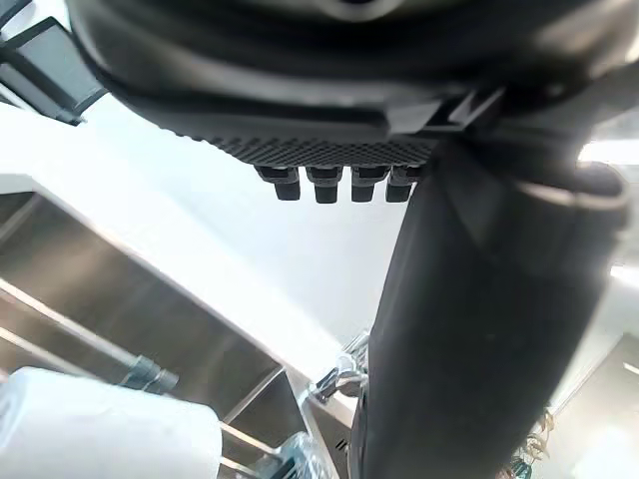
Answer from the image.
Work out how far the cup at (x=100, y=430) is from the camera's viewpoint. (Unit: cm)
~17 cm
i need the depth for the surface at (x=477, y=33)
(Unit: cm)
~4 cm
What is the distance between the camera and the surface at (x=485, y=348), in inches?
~2 in
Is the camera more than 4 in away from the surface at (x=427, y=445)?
no
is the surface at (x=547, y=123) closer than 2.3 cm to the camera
no
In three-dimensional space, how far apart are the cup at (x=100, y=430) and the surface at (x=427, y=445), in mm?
~193 mm
